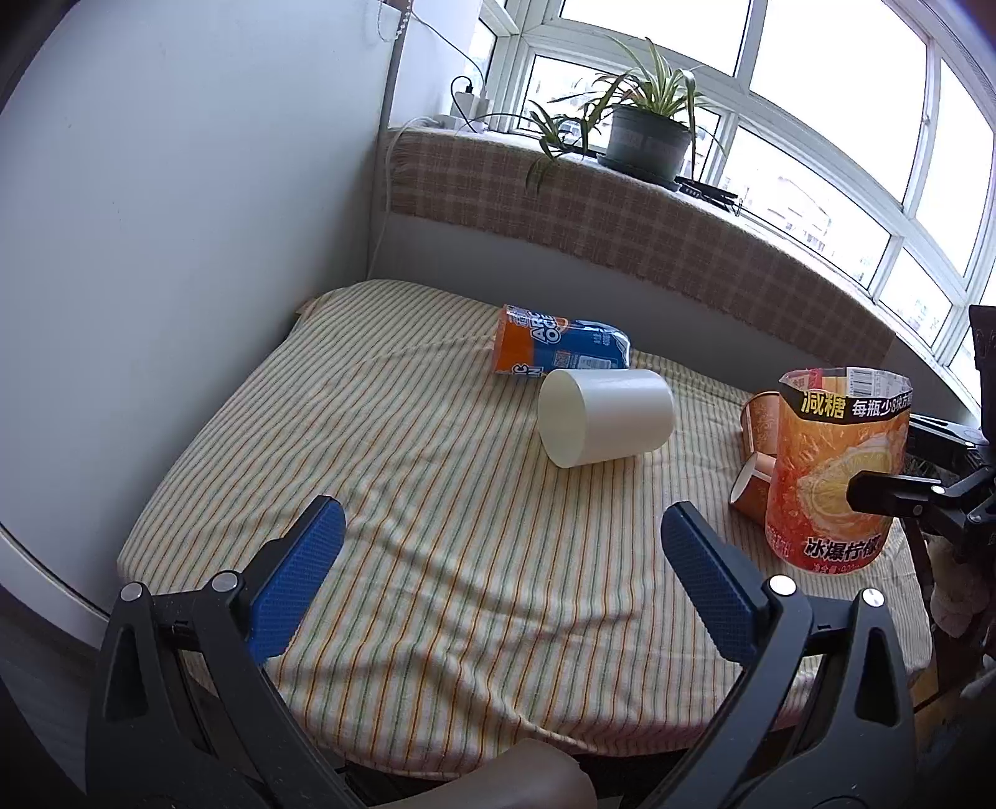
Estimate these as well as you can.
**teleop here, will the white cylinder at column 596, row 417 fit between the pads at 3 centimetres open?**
nope

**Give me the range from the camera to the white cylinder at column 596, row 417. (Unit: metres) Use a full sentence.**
Looking through the camera, the white cylinder at column 596, row 417 is about 0.250 metres away.

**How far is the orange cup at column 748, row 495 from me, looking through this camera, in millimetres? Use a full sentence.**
The orange cup at column 748, row 495 is at a depth of 260 millimetres.

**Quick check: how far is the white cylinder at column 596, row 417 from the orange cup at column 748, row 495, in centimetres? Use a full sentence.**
In the real scene, the white cylinder at column 596, row 417 and the orange cup at column 748, row 495 are separated by 15.6 centimetres, point to point.

